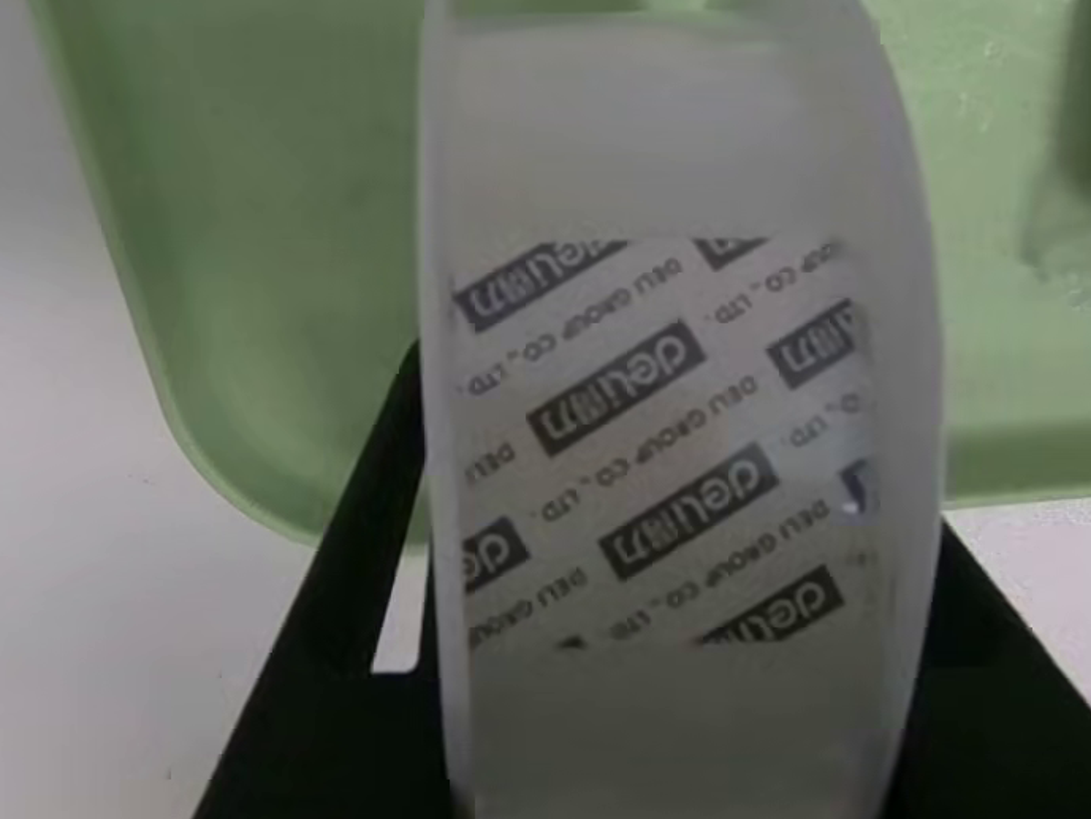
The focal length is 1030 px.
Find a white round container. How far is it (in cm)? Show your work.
Position in the image: (675, 449)
Edge pixels: (427, 456), (941, 438)
Span in pixels = sqrt((941 - 427)^2 + (456 - 438)^2) = 514 px
Real span ≈ 3.8 cm
Distance = focal length * real span / span in pixels = 1030 * 3.8 / 514 = 7.6 cm
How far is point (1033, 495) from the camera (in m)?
0.177
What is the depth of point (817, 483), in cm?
7.4
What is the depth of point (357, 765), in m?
0.075
